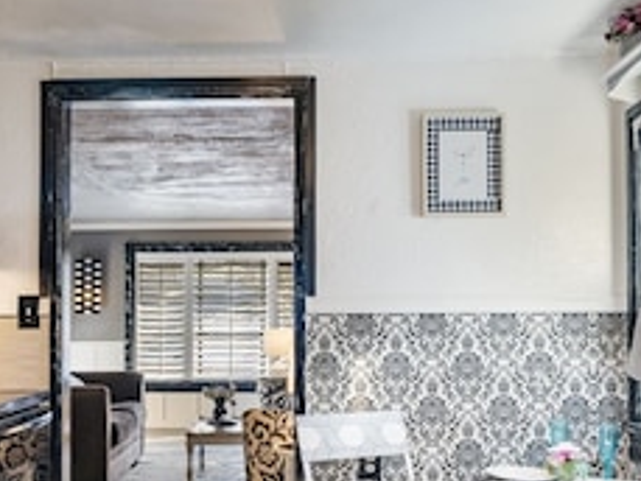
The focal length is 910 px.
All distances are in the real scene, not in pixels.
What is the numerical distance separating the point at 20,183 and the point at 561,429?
230 cm

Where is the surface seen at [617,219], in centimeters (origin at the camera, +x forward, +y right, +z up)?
(358, 114, 7)

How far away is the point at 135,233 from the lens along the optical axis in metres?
9.47

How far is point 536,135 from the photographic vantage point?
363 centimetres

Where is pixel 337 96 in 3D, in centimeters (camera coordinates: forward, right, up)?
(364, 6, 56)

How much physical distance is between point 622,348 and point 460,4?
1454 mm

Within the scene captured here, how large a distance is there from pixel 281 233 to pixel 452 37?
6227 millimetres

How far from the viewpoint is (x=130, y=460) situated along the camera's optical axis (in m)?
7.10

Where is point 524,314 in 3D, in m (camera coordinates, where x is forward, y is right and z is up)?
(3.56, 0.79, -0.30)

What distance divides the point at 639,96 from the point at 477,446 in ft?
4.67

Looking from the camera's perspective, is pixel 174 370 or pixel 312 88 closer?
pixel 312 88

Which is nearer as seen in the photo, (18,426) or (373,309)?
(18,426)

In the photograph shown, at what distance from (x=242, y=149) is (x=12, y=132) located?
95.0 inches

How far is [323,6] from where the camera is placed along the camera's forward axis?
308cm

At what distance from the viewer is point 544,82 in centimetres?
365

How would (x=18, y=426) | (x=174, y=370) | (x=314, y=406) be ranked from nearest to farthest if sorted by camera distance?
(x=18, y=426), (x=314, y=406), (x=174, y=370)

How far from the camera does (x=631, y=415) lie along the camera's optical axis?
3.41 meters

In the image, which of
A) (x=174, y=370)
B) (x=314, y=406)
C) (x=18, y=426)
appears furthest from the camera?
(x=174, y=370)

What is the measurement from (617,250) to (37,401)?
7.43 ft

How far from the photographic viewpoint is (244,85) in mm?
3641

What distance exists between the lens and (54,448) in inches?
137

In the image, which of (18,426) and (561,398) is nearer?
(18,426)

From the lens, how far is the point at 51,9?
3082 millimetres
